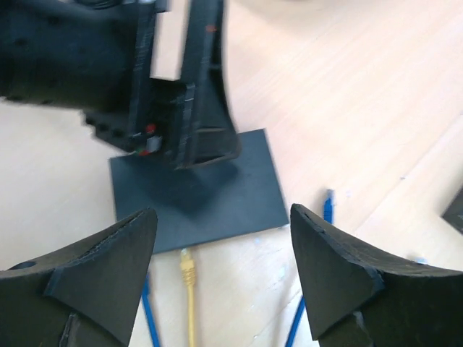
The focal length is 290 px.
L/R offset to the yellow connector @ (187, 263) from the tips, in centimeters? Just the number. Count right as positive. -3.6
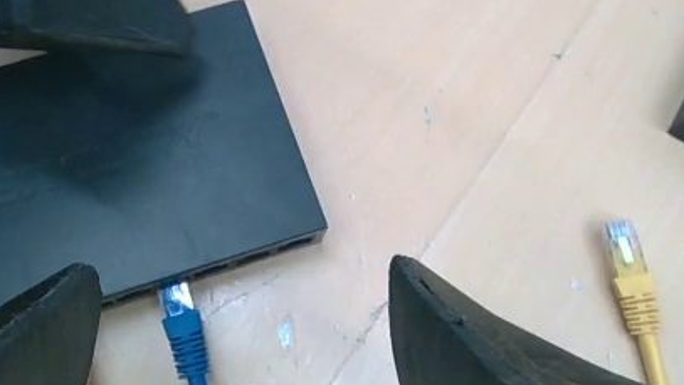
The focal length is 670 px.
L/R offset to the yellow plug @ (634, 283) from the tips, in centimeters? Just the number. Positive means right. +14.5
